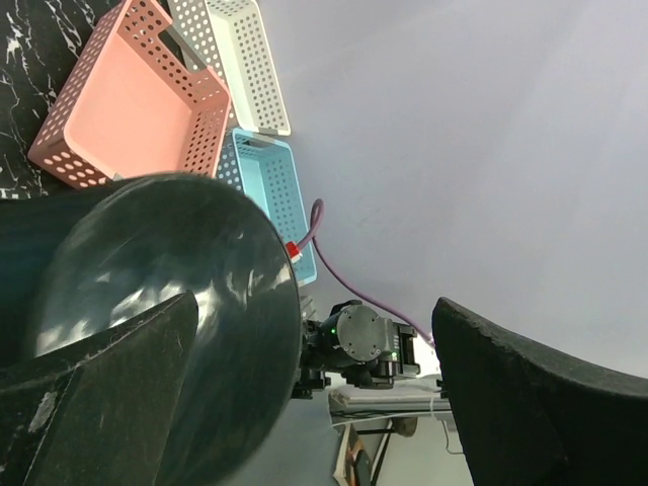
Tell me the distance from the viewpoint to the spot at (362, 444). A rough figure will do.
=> The depth is 40 in.
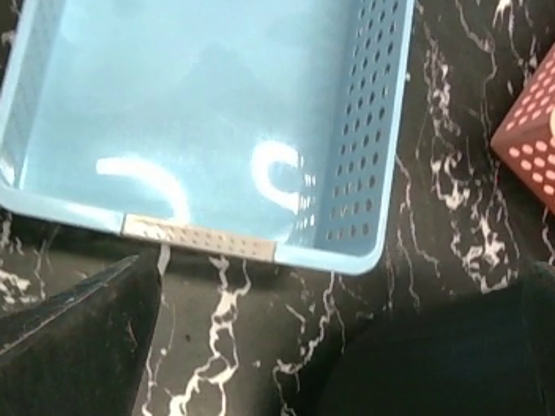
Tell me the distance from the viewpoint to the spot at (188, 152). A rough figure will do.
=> The depth is 16 in.
